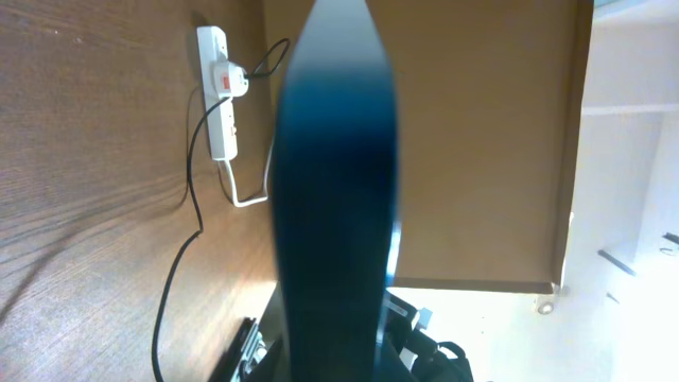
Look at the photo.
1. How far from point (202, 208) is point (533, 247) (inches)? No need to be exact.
About 33 in
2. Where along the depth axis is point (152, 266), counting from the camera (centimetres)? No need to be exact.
About 40 cm
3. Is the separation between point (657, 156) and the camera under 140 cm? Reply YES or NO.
NO
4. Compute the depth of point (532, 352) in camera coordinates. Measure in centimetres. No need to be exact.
About 258 cm
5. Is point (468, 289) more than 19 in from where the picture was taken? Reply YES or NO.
YES
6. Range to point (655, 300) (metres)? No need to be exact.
About 2.37 m
